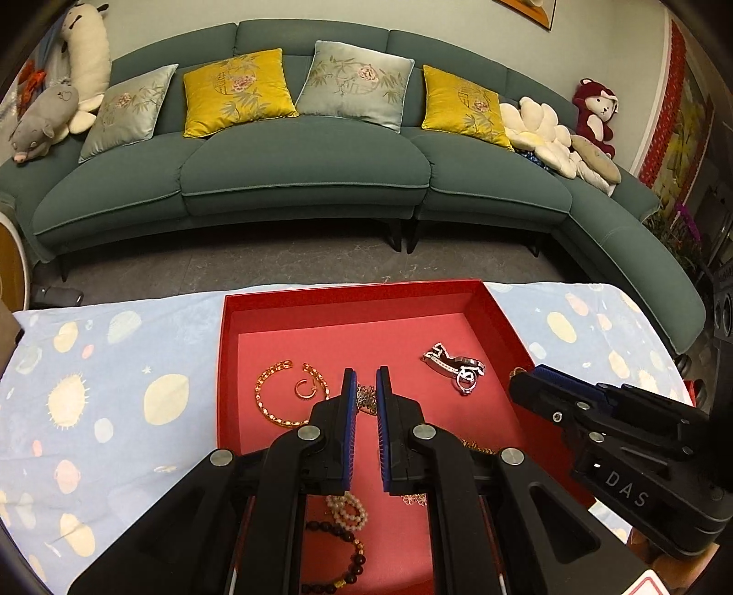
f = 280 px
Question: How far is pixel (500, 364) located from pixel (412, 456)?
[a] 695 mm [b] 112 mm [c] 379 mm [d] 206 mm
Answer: [d] 206 mm

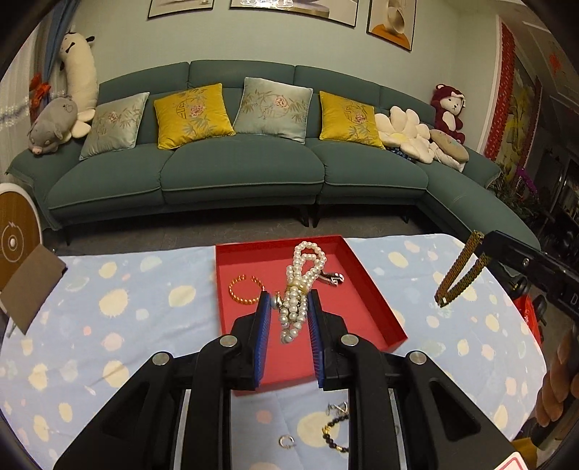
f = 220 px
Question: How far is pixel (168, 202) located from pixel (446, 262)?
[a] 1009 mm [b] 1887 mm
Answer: [a] 1009 mm

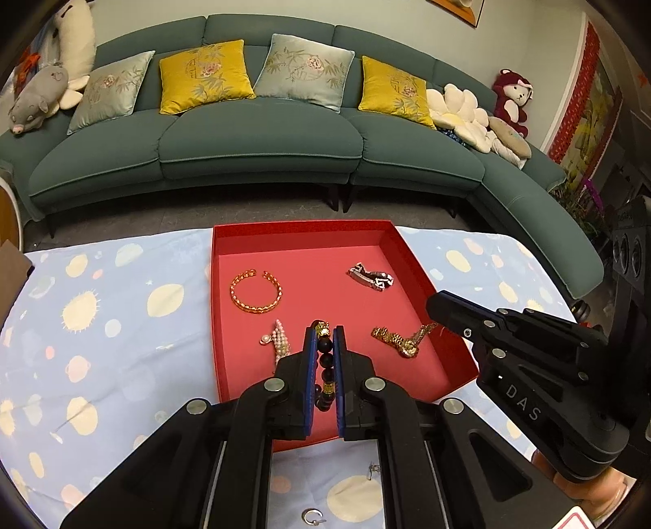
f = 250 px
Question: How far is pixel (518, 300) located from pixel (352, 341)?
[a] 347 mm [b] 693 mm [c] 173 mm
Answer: [a] 347 mm

